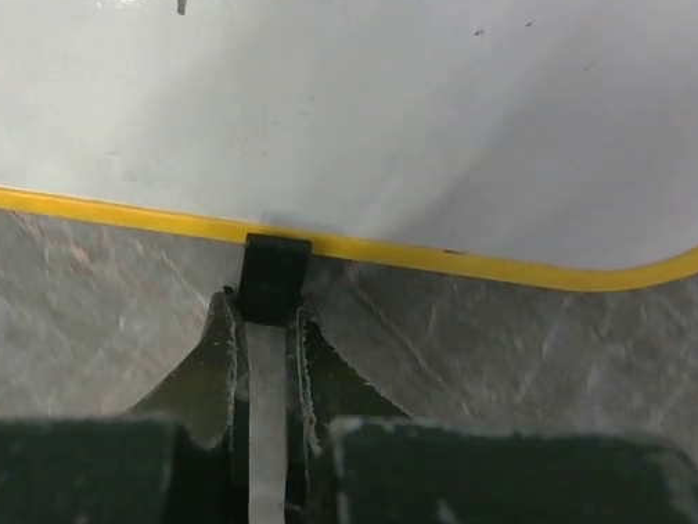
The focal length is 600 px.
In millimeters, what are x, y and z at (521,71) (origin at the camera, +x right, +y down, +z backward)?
(38, -42, -136)

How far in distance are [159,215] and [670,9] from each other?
0.122 meters

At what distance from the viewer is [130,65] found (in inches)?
5.16

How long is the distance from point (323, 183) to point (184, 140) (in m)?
0.035

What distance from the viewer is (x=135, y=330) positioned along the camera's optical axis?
0.153 meters

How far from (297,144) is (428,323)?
0.187ft

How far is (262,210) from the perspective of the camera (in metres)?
0.145

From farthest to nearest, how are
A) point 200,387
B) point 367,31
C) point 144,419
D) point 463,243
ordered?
point 463,243 > point 367,31 > point 200,387 > point 144,419

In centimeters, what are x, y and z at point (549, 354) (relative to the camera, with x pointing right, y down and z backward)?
(5.1, 2.4, -16.2)

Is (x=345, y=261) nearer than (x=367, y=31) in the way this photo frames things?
No

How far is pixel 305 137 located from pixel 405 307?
0.050 metres

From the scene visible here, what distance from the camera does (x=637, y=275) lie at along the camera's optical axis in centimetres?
15.7

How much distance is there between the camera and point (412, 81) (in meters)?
0.136

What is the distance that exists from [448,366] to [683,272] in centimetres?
6.2

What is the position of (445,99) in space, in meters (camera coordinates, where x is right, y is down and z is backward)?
(0.021, -0.037, -0.137)

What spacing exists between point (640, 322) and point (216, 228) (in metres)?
0.110

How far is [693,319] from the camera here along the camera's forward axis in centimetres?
16.3

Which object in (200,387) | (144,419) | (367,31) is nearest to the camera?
(144,419)

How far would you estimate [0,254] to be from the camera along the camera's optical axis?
0.146 m

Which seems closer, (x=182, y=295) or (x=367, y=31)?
(x=367, y=31)

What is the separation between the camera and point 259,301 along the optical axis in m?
0.140

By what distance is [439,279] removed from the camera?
0.511 feet
